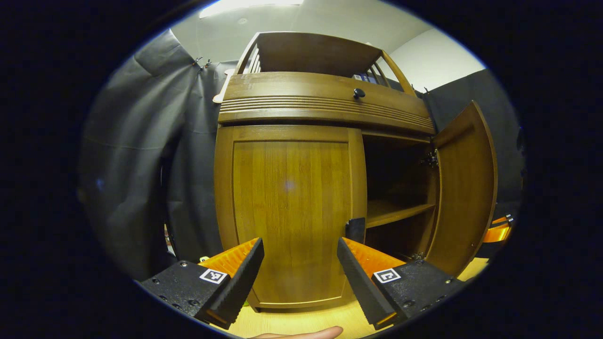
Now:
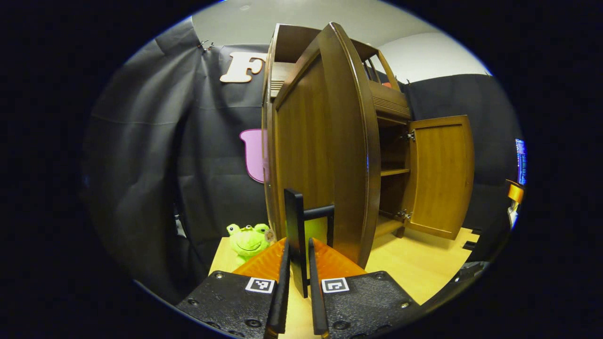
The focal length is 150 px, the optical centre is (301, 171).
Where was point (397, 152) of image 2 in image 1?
[416, 181]
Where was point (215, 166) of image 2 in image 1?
[206, 193]
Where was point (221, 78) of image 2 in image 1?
[214, 98]
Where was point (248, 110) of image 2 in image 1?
hidden
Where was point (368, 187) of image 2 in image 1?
moved
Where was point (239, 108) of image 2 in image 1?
hidden
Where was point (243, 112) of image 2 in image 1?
hidden
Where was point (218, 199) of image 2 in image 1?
[210, 227]
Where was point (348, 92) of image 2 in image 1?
moved
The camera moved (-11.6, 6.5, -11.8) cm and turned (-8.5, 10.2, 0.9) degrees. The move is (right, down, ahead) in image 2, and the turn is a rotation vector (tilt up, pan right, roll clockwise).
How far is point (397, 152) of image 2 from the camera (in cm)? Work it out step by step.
Match in image 1: (416, 181)
Lens distortion: too large to triangulate
Depth ≈ 55.7 cm
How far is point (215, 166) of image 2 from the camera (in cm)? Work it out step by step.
Match in image 1: (206, 193)
Lens distortion: too large to triangulate
Depth ≈ 60.9 cm
